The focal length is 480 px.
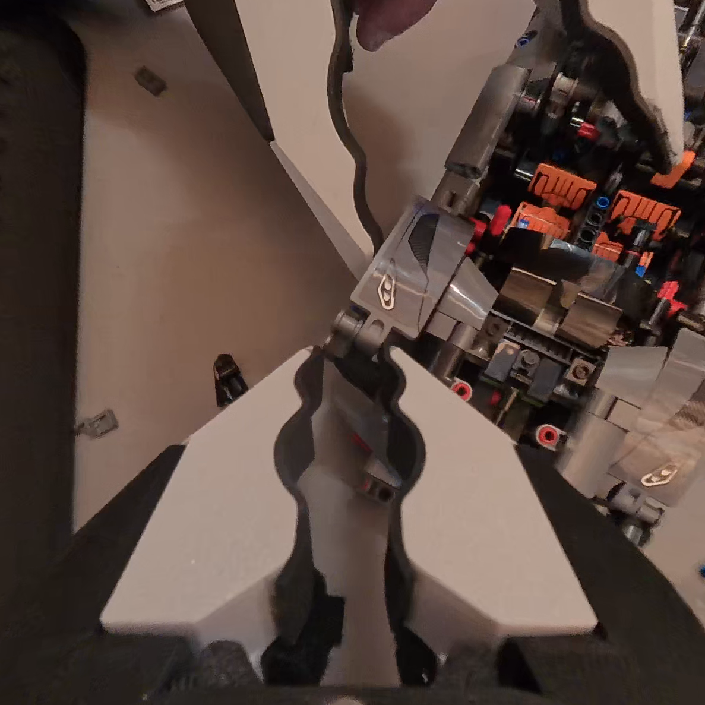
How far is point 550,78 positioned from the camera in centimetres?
19.8

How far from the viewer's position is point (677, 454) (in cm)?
14.7

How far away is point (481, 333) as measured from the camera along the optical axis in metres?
0.166

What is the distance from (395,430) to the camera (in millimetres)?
103

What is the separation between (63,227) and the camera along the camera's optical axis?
22.8 cm

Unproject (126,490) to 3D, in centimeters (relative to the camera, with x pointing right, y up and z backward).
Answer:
(-3.9, -2.5, -8.2)

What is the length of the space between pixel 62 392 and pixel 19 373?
0.017m

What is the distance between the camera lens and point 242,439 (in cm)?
9.4

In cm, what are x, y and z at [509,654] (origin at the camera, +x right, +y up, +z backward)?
(2.0, -4.0, -5.9)

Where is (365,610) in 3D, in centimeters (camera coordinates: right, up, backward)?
(0.5, -9.8, -17.0)

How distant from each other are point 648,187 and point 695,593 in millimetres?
154

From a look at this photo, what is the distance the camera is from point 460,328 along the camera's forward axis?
15.7 cm

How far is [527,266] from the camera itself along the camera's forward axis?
6.88 inches

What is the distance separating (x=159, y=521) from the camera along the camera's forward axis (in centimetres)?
7.5
